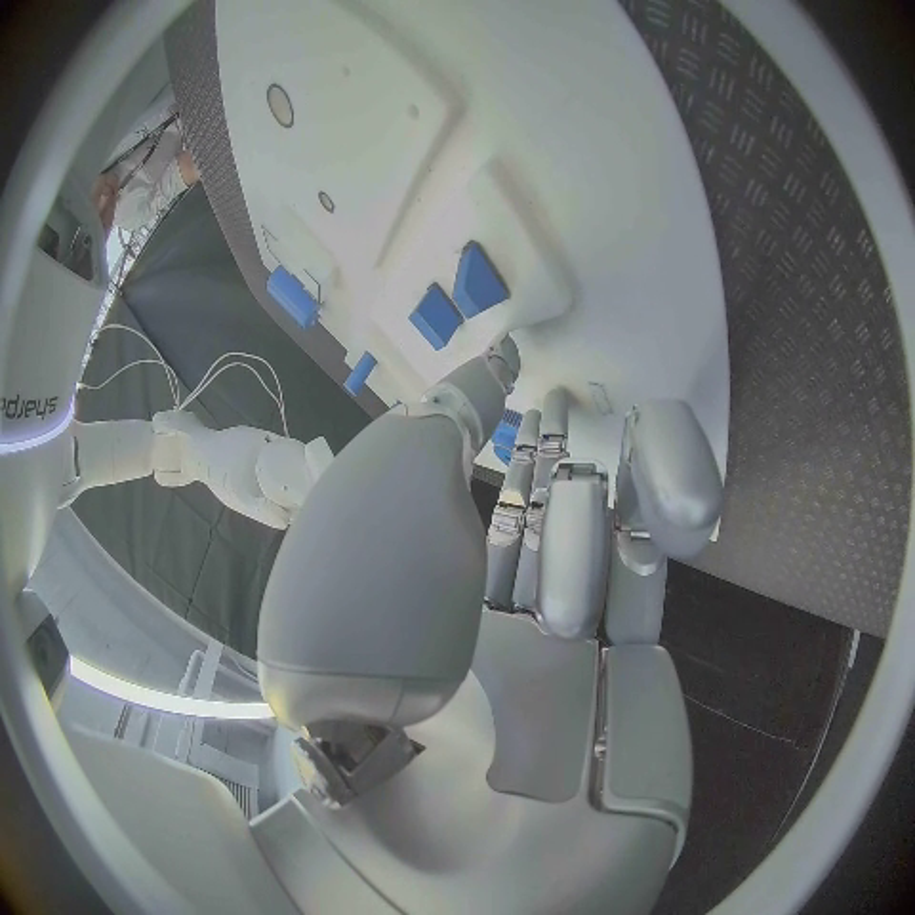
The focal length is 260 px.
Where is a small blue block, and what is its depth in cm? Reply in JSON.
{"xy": [477, 284], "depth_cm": 9.0}
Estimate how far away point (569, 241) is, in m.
0.072
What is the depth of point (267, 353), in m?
0.871
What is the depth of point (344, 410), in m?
1.002
